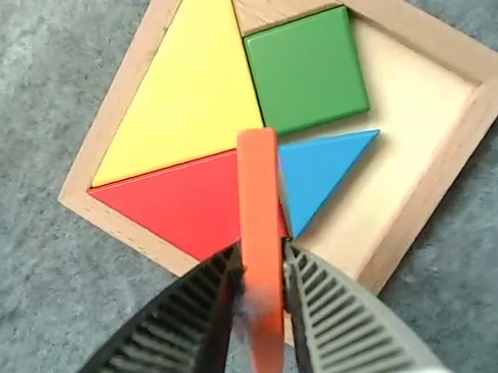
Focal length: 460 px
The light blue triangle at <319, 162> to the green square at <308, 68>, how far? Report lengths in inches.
1.2
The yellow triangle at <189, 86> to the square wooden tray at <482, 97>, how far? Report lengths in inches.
3.8
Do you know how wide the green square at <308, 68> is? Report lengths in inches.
1.4
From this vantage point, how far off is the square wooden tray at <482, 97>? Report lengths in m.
0.147
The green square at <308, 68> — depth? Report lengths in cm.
15.3
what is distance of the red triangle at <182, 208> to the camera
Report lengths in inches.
6.5
